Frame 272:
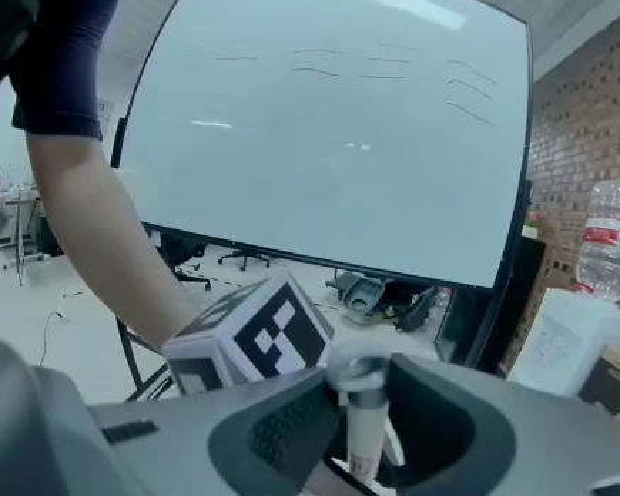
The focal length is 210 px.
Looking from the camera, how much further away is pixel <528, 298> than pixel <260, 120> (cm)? Pixel <528, 298> is farther by 42.1 cm.
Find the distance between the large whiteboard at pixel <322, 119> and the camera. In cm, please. It's 44.8 cm away.
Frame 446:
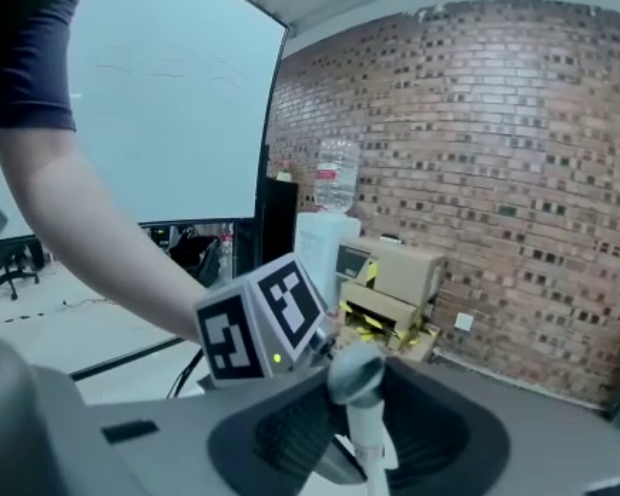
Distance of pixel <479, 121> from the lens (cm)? 80.4 cm or so.
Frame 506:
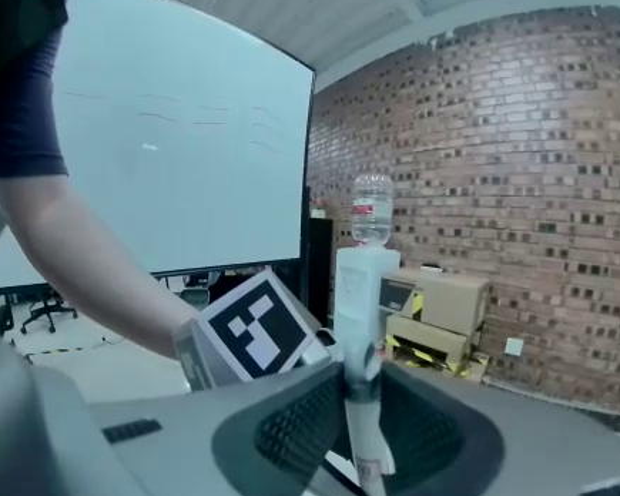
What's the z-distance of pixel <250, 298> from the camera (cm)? It's about 13.8 cm away.
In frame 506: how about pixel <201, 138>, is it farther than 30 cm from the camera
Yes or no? yes
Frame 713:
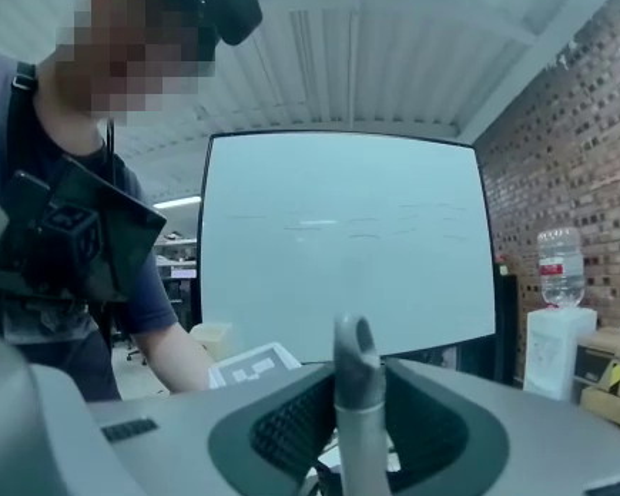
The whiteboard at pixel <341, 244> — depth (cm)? About 75.7 cm from the camera.
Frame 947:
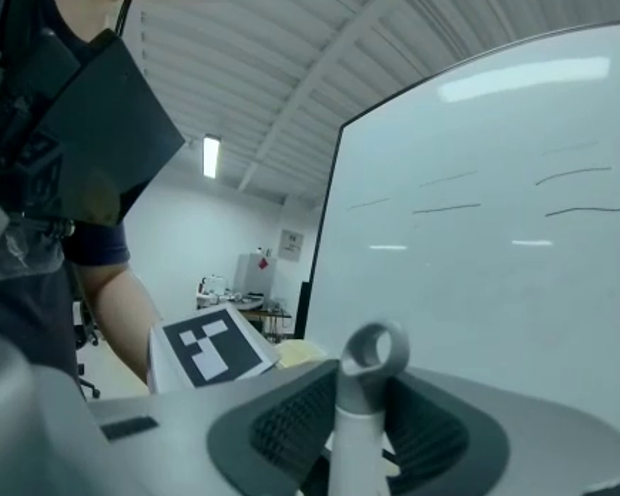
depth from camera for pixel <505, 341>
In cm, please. It's 19.1 cm away.
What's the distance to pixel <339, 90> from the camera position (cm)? Depth: 176.2 cm.
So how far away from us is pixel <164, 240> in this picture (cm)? About 362.4 cm from the camera.
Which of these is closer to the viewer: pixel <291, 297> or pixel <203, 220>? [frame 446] Pixel <291, 297> is nearer.
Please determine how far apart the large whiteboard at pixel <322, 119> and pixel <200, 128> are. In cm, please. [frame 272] 32.1 cm or so.
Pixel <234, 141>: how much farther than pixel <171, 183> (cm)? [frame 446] 12.1 cm farther.
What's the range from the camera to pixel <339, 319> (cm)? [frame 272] 181.8 cm, roughly.
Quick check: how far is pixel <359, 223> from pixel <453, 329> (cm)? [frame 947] Approximately 31.4 cm.
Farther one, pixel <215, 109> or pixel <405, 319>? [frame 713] I'd go with pixel <215, 109>.
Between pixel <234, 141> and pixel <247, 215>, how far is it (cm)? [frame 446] About 29.5 cm apart.
